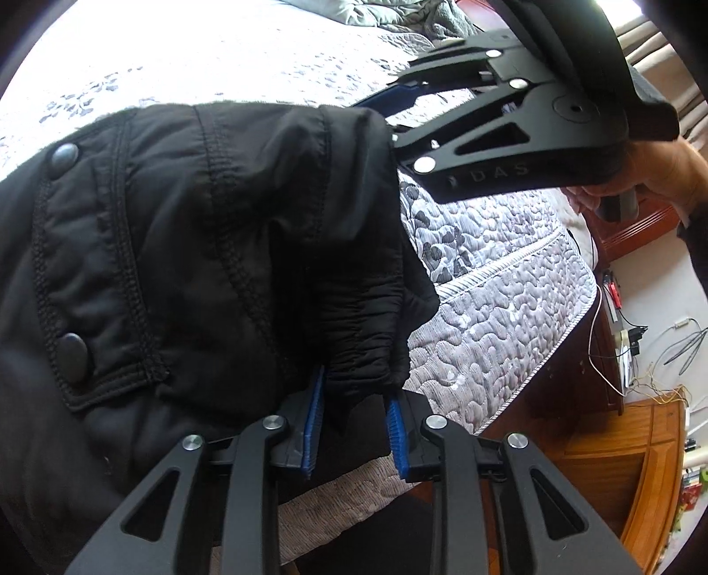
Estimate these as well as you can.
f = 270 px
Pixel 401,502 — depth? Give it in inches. Roughly 6.5 inches
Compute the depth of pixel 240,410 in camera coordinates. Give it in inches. Roughly 3.3 inches
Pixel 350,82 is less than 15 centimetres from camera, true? No
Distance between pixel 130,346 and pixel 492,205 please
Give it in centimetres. Roughly 39.6 centimetres
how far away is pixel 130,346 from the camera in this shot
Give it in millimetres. Roughly 65 millimetres
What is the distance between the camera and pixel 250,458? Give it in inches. Roughly 2.3 inches
